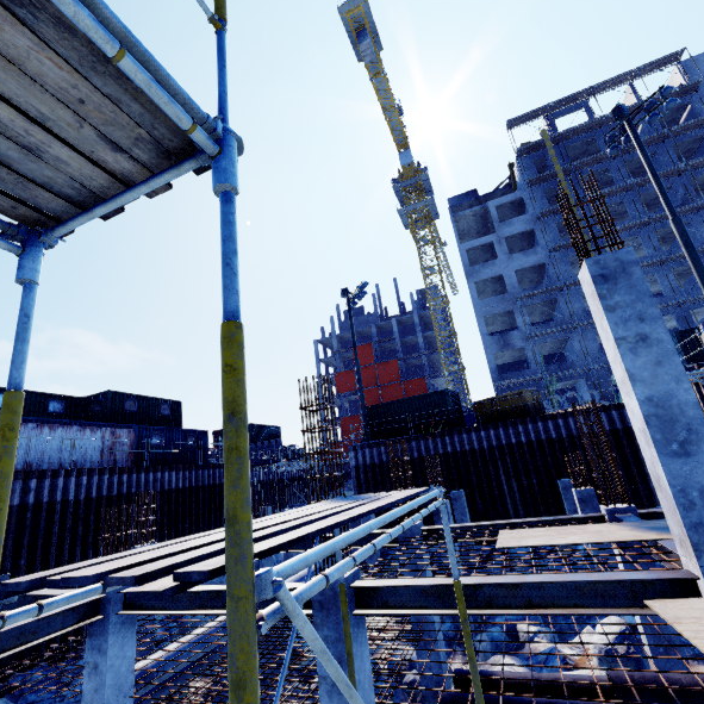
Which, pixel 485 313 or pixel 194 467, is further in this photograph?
pixel 485 313

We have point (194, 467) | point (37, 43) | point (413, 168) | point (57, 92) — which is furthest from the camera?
point (413, 168)

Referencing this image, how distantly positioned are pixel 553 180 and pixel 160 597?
47.5 meters

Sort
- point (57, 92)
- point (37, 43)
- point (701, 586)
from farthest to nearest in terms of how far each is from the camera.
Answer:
point (701, 586) → point (57, 92) → point (37, 43)

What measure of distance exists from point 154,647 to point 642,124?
2141 inches

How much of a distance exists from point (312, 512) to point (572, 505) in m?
18.4

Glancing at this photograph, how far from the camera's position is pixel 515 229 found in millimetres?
39983

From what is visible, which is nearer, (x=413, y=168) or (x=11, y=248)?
(x=11, y=248)

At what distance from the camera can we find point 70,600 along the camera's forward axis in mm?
2125

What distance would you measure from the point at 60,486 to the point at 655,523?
1980 cm

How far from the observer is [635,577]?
477 centimetres

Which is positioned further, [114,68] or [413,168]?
[413,168]

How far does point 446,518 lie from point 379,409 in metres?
21.5

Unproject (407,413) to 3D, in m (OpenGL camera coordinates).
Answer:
(3.67, -4.04, -25.13)

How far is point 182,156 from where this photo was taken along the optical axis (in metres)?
1.98

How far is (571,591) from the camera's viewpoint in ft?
16.5

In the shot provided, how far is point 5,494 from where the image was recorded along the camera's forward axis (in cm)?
194

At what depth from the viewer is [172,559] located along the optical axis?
1764 millimetres

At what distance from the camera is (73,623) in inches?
274

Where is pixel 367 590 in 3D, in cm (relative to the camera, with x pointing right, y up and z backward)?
(24, -367, -595)

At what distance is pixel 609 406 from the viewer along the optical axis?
65.4 feet

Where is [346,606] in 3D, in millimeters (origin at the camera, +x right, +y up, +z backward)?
(-78, -3288, -4981)

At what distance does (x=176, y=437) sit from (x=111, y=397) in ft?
15.7
